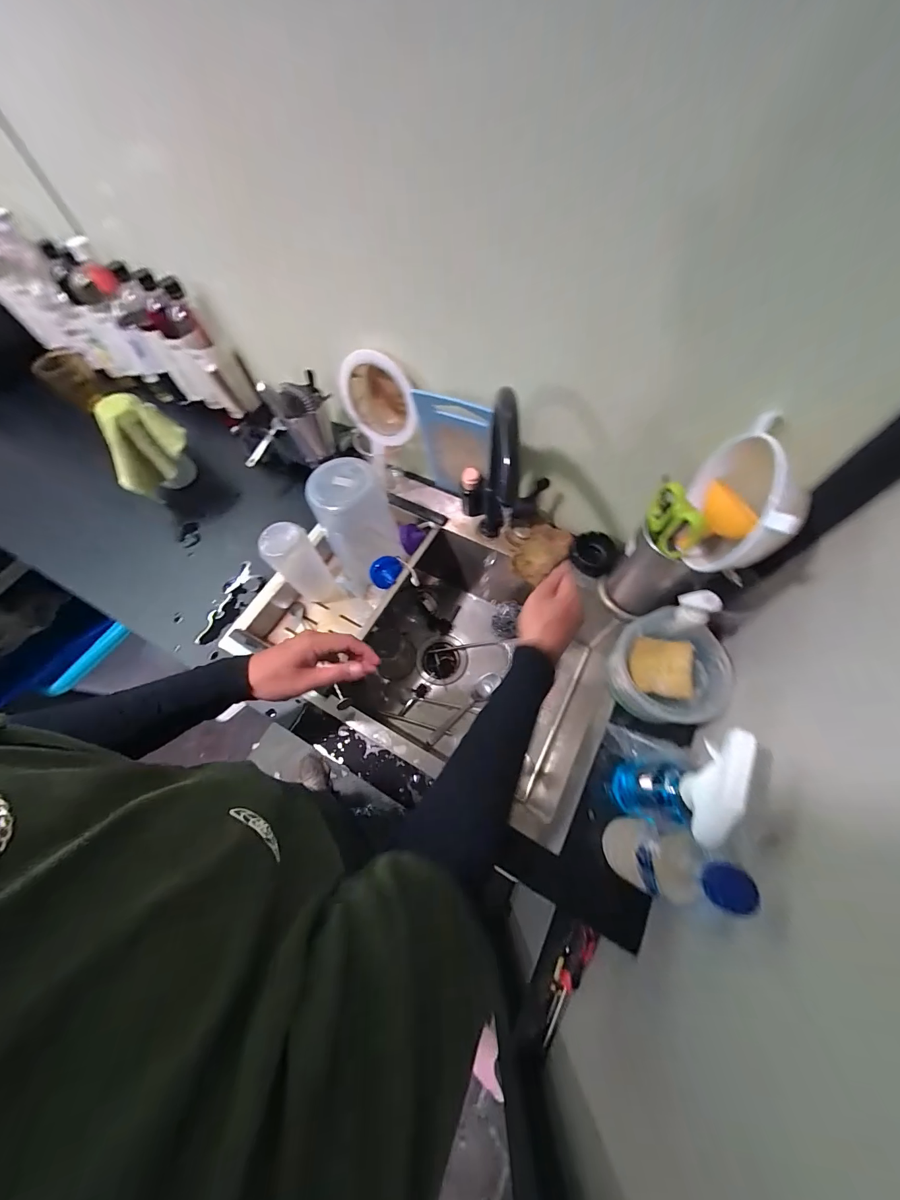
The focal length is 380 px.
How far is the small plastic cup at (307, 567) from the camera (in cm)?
63.3
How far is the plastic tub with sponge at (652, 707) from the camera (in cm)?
52.0
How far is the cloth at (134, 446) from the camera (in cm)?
68.3
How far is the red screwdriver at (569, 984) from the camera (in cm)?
53.2
